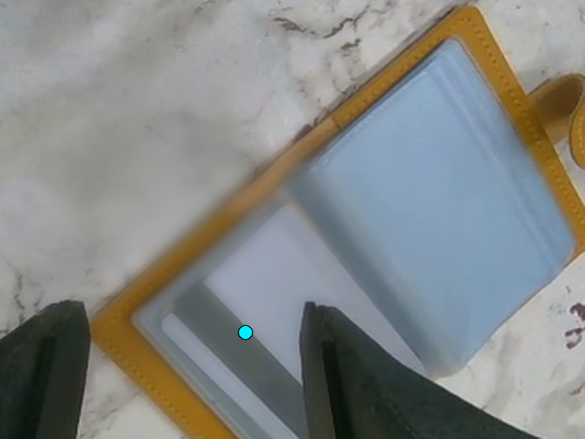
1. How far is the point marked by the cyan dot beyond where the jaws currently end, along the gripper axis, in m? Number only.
0.033
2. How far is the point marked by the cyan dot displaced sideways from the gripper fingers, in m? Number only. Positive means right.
0.013
